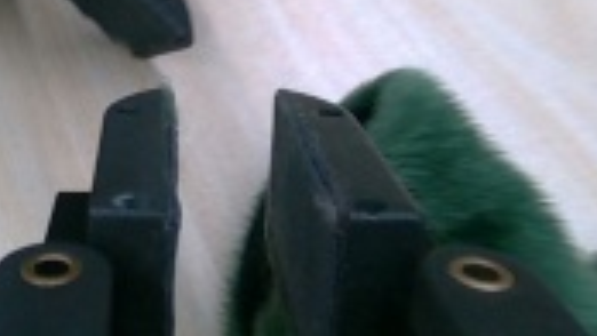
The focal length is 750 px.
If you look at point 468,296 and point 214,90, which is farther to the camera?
point 214,90

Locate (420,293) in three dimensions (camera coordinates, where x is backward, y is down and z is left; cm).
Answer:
(-7.3, 1.1, -1.1)

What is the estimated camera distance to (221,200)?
0.509ft

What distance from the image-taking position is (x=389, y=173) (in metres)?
0.08

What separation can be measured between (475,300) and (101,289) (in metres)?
0.03

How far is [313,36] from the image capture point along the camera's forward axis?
0.17 meters

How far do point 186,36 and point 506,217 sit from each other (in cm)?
7.7

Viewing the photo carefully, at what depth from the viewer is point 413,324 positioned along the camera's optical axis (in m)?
0.07

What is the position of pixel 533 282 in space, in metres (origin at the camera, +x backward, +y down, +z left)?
(-0.073, 0.010, -0.020)

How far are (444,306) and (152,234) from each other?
27 millimetres

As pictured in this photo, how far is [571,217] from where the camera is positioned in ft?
0.52

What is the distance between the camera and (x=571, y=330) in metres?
0.07

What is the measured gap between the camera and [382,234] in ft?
0.24

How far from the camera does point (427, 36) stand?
0.17 metres

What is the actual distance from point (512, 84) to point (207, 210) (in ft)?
0.23

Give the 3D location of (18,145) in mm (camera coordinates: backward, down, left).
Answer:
(-157, -5, 61)

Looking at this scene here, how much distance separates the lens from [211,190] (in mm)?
156

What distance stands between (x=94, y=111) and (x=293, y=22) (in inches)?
1.97

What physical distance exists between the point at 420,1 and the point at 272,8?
1.32 inches
